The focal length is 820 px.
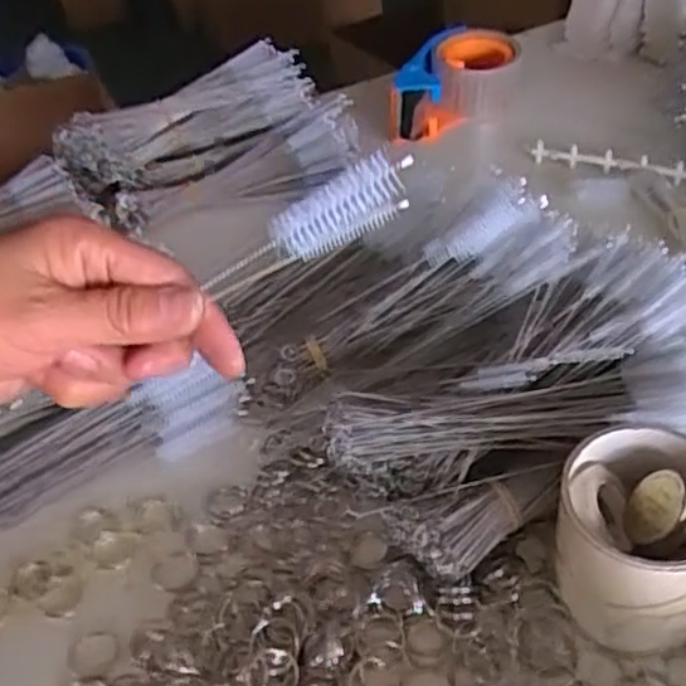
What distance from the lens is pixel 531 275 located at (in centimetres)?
49.2

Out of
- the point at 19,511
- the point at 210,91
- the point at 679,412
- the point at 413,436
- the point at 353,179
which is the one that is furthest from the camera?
the point at 210,91

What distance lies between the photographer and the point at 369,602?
0.422m

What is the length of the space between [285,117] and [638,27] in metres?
0.393

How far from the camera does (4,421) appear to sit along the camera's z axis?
1.690ft

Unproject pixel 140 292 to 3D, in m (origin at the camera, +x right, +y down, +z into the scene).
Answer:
(-0.074, -0.018, 0.311)

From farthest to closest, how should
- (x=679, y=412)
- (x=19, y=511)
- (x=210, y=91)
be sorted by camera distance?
(x=210, y=91) → (x=19, y=511) → (x=679, y=412)

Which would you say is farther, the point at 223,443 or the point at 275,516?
the point at 223,443

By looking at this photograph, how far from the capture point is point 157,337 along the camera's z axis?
30.9 cm

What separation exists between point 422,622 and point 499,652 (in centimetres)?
4.1

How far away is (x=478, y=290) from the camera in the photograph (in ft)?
1.705

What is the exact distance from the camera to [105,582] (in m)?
0.467

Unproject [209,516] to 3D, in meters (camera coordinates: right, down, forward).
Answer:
(-0.076, 0.100, 0.485)

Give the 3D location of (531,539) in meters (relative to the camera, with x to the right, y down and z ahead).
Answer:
(0.104, 0.108, 0.444)

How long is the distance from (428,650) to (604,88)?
0.623m

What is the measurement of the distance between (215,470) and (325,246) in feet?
0.834

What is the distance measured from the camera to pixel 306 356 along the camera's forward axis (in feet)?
1.786

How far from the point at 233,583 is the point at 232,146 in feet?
1.502

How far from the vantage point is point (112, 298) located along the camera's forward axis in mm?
304

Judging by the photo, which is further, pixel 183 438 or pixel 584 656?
pixel 183 438

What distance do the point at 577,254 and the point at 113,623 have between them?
1.084 ft

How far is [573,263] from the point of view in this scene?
1.586 feet

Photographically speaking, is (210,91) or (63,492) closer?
(63,492)
